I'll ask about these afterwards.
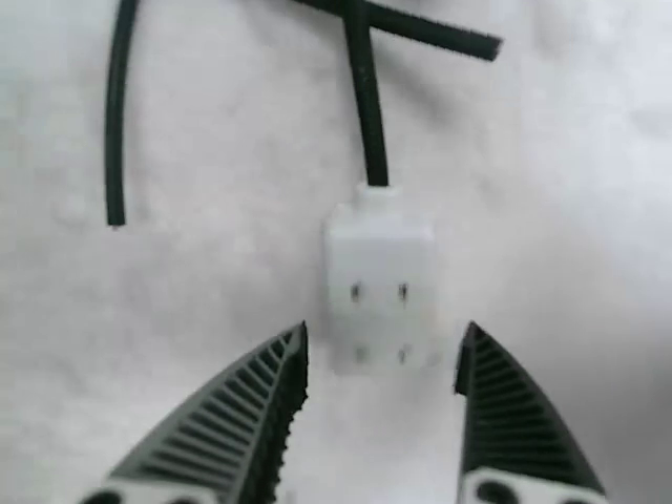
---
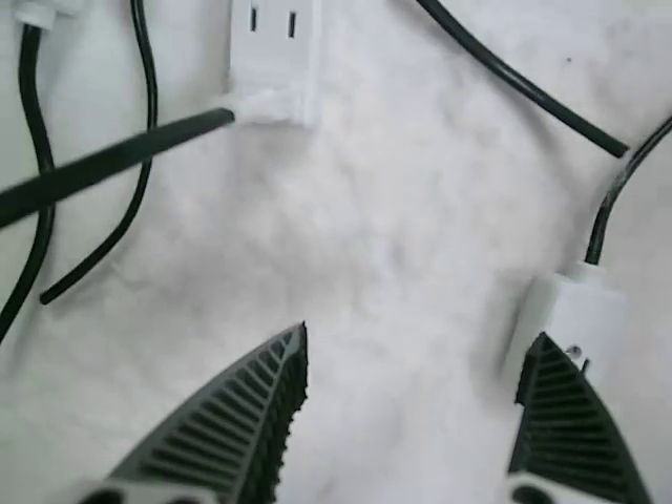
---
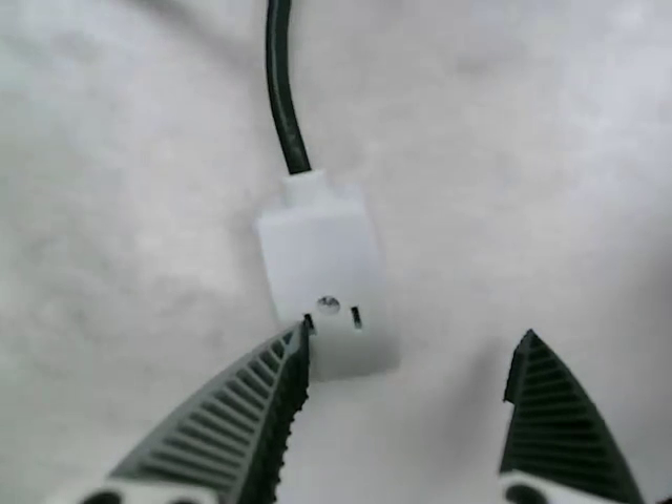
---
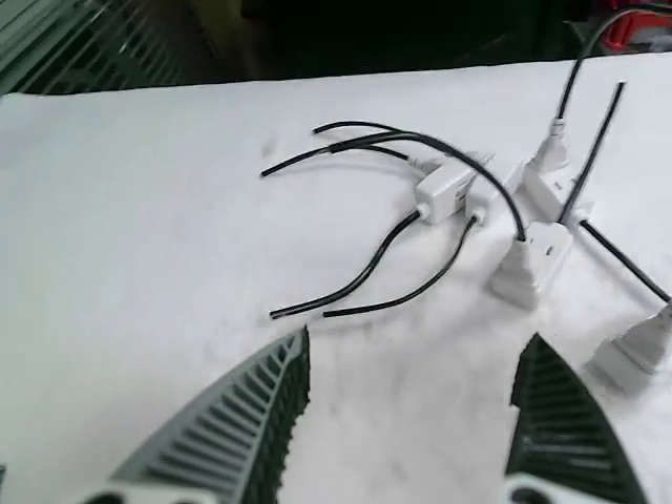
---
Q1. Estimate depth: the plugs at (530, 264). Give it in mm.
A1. 259

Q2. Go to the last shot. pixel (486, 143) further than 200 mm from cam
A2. yes

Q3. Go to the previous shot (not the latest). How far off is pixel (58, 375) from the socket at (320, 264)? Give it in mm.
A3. 92

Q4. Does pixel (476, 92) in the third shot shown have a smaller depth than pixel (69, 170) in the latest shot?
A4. yes

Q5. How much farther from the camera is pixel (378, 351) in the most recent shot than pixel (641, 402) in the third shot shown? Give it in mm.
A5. 122

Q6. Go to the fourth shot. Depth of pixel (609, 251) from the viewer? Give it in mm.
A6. 294

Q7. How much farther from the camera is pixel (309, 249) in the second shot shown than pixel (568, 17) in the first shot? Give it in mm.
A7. 71

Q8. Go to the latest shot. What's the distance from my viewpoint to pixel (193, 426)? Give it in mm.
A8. 89

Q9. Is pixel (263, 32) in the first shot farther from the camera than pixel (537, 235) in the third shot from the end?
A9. no

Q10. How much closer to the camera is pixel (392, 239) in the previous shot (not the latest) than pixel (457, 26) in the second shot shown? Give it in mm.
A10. 30

